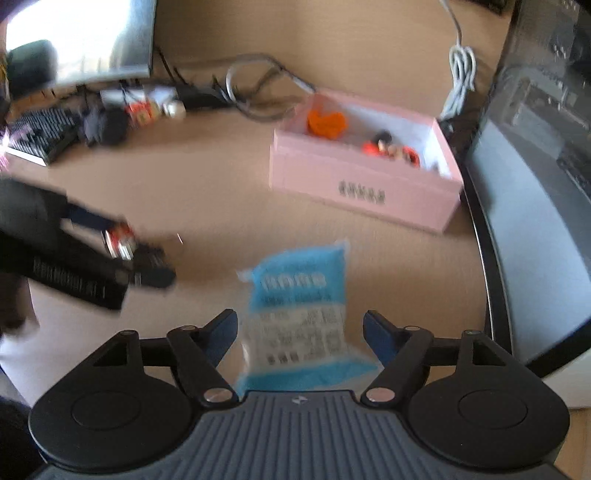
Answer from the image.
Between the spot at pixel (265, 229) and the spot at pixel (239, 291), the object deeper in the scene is the spot at pixel (265, 229).
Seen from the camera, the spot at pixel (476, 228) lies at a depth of 26.8 centimeters.
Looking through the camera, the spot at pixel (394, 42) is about 33.0 centimeters away.
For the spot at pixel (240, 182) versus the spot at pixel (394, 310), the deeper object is the spot at pixel (240, 182).
